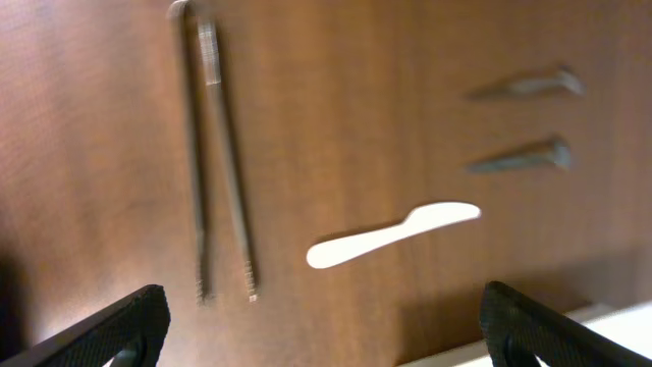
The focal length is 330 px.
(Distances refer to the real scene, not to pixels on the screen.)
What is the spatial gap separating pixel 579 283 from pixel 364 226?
0.945 ft

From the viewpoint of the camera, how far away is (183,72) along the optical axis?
0.789 feet

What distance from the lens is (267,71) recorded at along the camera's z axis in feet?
0.84

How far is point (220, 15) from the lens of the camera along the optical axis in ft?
0.79

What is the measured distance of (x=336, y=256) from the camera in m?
0.30

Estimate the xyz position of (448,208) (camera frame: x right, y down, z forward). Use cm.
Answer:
(11.7, 2.3, 31.8)

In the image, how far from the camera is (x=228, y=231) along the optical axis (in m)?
0.27

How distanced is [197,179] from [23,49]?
13.5 centimetres

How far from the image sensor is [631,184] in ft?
1.25

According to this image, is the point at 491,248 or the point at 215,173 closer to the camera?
the point at 215,173

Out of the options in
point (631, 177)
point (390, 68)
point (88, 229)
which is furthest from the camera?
point (631, 177)

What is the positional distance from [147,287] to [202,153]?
17.9cm

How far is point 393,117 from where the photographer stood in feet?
0.95

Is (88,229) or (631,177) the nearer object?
(88,229)

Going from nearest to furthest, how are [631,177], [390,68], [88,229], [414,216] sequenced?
[88,229] → [390,68] → [414,216] → [631,177]

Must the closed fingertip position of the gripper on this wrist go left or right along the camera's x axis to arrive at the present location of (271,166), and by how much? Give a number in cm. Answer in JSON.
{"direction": "left", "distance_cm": 4.4}

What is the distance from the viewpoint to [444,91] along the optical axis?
0.981 ft

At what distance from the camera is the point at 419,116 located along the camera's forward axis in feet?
0.97

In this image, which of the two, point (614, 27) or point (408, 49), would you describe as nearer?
point (408, 49)

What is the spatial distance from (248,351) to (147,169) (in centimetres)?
17.6

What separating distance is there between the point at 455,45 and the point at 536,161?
0.490 ft

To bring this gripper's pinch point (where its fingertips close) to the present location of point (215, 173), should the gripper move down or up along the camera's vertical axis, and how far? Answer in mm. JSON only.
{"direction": "up", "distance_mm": 42}

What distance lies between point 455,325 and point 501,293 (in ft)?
0.99

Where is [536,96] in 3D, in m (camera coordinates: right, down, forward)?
(0.208, -0.088, 0.326)

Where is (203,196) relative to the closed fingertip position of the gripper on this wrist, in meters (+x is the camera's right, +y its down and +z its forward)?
(-0.096, -0.024, 0.163)

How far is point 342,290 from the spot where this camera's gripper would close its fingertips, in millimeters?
219

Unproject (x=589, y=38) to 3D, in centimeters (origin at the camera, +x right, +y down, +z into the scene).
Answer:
(26.6, -14.8, 33.2)
